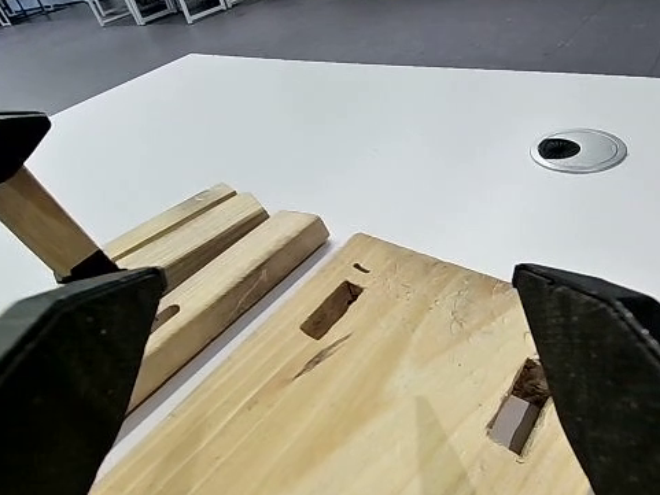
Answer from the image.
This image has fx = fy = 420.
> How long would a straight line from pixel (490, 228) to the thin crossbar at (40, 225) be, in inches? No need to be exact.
10
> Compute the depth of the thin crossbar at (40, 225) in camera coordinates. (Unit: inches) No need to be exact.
9
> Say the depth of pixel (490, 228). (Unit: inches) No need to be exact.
10
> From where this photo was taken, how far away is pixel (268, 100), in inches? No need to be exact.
19
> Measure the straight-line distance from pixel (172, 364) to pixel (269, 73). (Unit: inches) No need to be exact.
18
